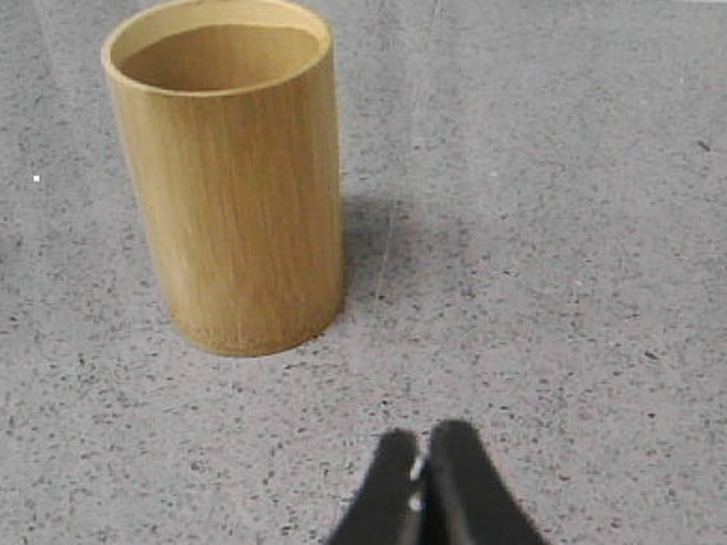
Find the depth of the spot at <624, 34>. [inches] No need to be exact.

24

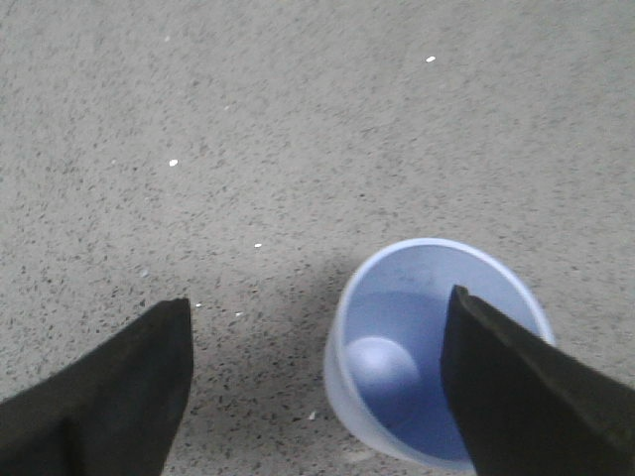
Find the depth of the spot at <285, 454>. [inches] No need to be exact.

9

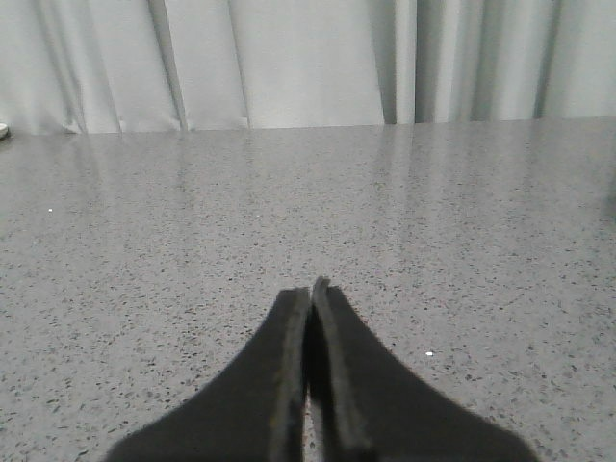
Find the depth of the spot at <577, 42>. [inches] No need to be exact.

26

